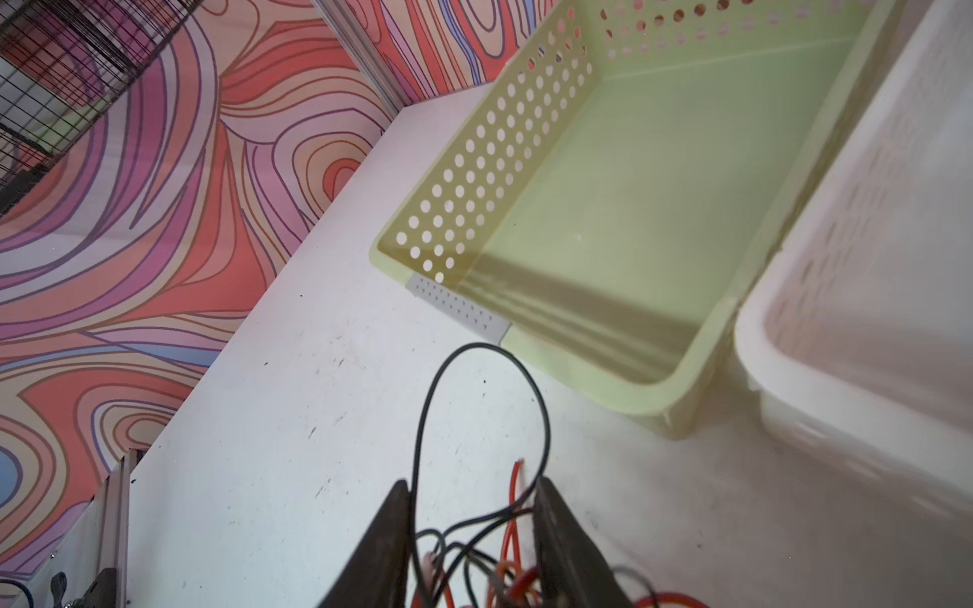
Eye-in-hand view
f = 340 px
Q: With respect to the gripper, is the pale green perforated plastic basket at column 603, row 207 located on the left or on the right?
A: Right.
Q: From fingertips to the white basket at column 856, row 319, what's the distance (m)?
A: 0.182 metres.
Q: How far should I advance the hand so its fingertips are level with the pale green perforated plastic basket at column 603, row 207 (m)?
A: 0.193 metres.
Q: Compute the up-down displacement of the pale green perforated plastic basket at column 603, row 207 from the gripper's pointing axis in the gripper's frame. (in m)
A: 0.033 metres up.
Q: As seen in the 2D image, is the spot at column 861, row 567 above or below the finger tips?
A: Below.
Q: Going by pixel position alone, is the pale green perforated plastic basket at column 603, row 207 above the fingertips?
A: Yes.
